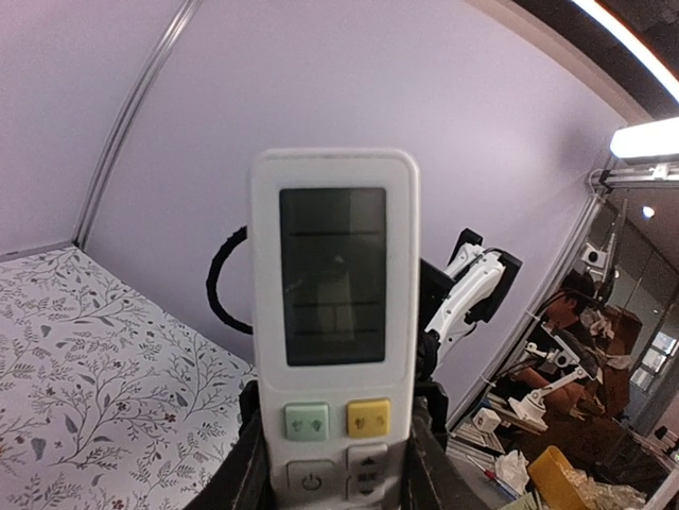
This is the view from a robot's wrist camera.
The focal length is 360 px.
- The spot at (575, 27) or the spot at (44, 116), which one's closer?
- the spot at (44, 116)
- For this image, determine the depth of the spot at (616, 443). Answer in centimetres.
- approx. 248.7cm
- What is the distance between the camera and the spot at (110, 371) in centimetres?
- approx. 46.6cm
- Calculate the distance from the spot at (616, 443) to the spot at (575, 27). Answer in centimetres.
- approx. 368.3cm
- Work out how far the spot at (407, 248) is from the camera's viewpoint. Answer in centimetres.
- approx. 7.7cm
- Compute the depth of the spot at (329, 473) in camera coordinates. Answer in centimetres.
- approx. 7.9cm
